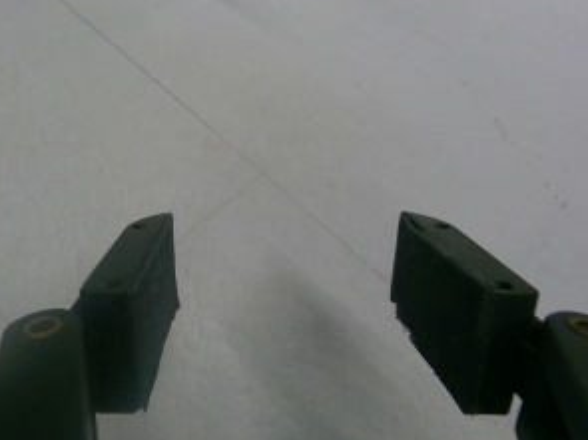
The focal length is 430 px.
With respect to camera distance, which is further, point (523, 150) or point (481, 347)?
point (523, 150)

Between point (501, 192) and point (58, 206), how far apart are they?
0.514 feet

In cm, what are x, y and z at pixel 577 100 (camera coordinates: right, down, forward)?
(11.8, -5.0, 19.6)

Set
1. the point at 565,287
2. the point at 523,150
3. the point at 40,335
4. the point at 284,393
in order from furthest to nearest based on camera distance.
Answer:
the point at 523,150
the point at 565,287
the point at 284,393
the point at 40,335

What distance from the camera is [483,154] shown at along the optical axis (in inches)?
6.85

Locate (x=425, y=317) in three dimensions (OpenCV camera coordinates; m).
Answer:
(0.026, 0.020, 0.091)

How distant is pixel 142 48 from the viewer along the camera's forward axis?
0.581 ft

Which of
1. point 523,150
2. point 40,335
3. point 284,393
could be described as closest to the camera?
point 40,335

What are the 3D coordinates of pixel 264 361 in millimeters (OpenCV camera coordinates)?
(-9, 41, 124)

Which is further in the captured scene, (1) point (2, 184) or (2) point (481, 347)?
(1) point (2, 184)

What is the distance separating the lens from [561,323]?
2.80 inches

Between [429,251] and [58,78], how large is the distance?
155 millimetres

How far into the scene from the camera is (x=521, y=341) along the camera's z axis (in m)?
0.074

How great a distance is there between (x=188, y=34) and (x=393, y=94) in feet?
0.299

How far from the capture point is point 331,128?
0.556 ft

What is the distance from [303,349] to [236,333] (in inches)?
0.80

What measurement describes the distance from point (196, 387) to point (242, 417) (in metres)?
0.015

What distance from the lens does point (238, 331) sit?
12.7 cm

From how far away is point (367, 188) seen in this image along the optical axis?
0.159 meters

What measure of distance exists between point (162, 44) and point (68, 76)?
4.1 cm

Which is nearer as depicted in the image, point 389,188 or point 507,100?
point 389,188

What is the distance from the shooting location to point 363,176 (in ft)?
0.528

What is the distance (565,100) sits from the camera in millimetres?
195
